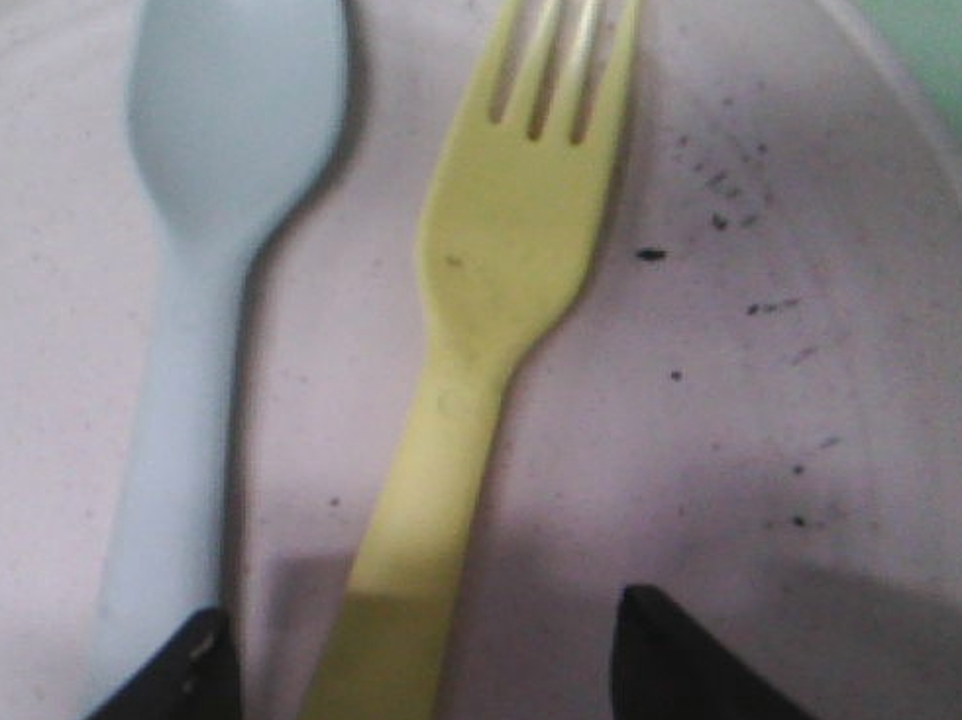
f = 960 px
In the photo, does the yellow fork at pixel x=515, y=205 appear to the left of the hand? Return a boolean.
false
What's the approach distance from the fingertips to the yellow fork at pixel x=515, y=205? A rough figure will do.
4 centimetres
